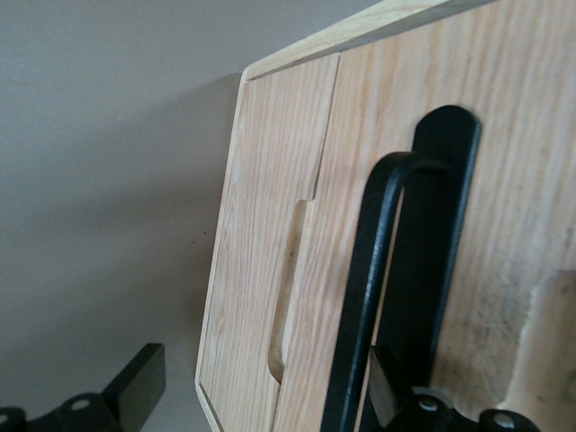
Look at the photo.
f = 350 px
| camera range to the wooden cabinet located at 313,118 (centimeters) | 22.6 |
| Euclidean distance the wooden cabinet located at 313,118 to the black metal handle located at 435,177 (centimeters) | 10.9 |
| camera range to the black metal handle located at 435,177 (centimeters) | 13.9 |
